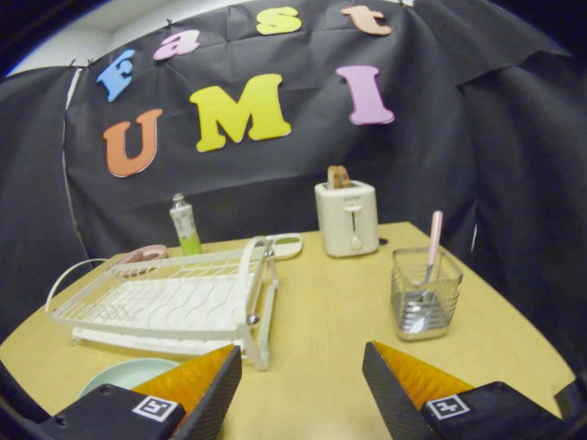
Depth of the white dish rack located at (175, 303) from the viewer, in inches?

approx. 16.9 in

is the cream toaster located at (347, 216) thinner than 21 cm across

yes

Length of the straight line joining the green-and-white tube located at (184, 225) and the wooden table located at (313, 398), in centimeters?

approx. 57.3 cm

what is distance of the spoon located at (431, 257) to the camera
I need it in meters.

approx. 0.286 m

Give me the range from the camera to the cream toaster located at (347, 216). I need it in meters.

approx. 0.517 m

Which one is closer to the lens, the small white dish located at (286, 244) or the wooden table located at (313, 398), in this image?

the wooden table

